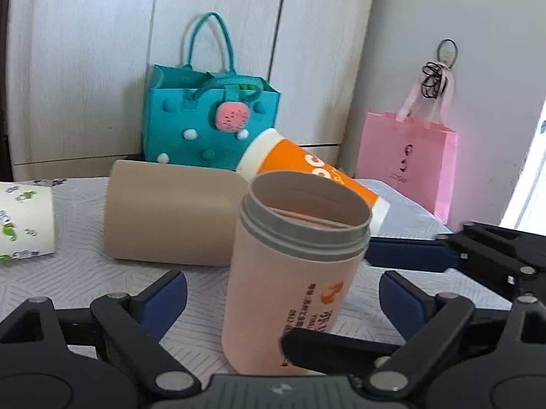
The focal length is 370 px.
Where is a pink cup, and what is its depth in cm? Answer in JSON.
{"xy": [294, 280], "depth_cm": 14.7}
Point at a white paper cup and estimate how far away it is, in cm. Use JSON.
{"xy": [4, 222], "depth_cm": 20.0}
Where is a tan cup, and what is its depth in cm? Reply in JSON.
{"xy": [172, 219], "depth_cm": 24.5}
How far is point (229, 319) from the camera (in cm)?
18.1
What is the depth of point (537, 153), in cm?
70.5
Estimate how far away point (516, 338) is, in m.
0.07
